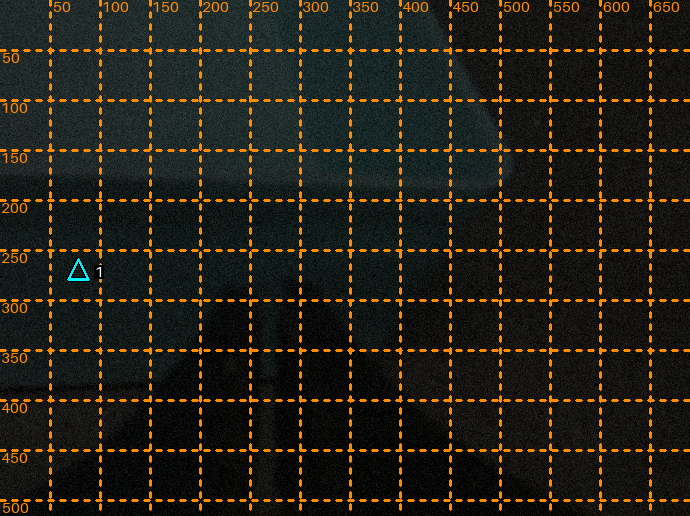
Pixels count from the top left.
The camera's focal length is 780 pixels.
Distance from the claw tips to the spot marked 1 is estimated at 3.7 in.
